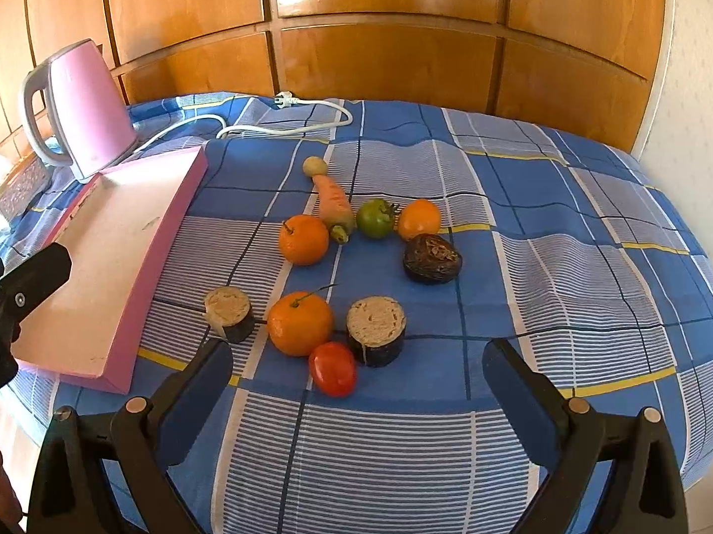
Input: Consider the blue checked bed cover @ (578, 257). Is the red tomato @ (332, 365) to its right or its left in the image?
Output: left
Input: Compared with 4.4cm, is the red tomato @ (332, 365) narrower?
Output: yep
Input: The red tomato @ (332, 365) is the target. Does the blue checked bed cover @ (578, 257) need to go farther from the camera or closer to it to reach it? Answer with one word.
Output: closer
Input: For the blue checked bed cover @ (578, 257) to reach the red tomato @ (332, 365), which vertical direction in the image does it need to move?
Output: down
